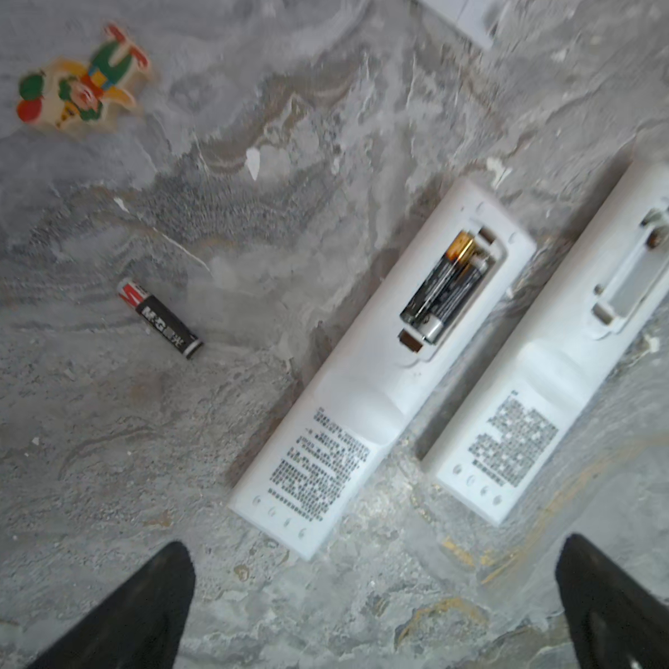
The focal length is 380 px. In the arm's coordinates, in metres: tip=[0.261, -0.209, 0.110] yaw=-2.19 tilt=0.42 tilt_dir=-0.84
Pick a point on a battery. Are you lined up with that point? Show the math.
Battery: pixel (141, 300)
Where the gripper would land: (352, 451)
Offset right in the picture ≈ -0.093 m
Offset up in the picture ≈ 0.065 m
Picture right, in the arm's axes = (cos(yaw), sin(yaw)) = (cos(-2.19), sin(-2.19)) = (-0.580, -0.814)
Picture up, in the arm's axes = (-sin(yaw), cos(yaw)) = (0.814, -0.580)
Move = offset right * picture right + offset up * picture up = -0.093 * (-0.580, -0.814) + 0.065 * (0.814, -0.580) = (0.107, 0.038) m
New position = tip + move = (0.261, -0.209) + (0.107, 0.038) = (0.368, -0.171) m
Distance to move = sqrt(0.107^2 + 0.038^2) = 0.114 m
Lined up (within 0.02 m)? 0.114 >= 0.02, so no
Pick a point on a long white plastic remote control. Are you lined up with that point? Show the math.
Long white plastic remote control: pixel (468, 254)
Where the gripper would land: (352, 451)
Offset right in the picture ≈ 0.054 m
Offset up in the picture ≈ 0.085 m
Picture right, in the arm's axes = (cos(yaw), sin(yaw)) = (cos(-2.19), sin(-2.19)) = (-0.580, -0.814)
Picture up, in the arm's axes = (-sin(yaw), cos(yaw)) = (0.814, -0.580)
Move = offset right * picture right + offset up * picture up = 0.054 * (-0.580, -0.814) + 0.085 * (0.814, -0.580) = (0.038, -0.093) m
New position = tip + move = (0.261, -0.209) + (0.038, -0.093) = (0.299, -0.302) m
Distance to move = sqrt(0.038^2 + (-0.093)^2) = 0.100 m
Lined up (within 0.02 m)? 0.100 >= 0.02, so no
